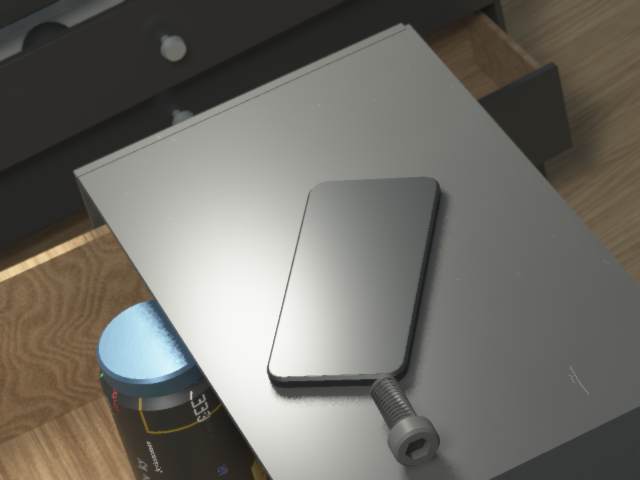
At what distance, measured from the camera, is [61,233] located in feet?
10.611

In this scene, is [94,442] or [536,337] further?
[94,442]

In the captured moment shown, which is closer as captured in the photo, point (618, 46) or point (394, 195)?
point (394, 195)

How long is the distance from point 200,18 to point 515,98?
39.9 centimetres

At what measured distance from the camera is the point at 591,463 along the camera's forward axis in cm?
138.3

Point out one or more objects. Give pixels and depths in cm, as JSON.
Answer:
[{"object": "phone", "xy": [355, 283], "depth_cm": 147.3}]

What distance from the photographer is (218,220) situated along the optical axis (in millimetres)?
1547

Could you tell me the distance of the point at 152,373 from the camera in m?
1.490

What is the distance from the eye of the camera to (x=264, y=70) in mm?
3151

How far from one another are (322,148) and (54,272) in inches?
7.05

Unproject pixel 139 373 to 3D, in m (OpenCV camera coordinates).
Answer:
(-0.099, 0.073, 1.492)

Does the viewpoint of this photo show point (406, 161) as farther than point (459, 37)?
No

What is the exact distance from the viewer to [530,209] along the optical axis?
4.923ft

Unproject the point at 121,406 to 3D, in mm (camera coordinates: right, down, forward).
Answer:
(-109, 92, 1506)

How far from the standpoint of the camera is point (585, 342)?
141.6cm

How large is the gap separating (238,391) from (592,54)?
2.228 metres

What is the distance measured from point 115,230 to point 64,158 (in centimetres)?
153.5

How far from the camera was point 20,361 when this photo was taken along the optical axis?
5.395 feet
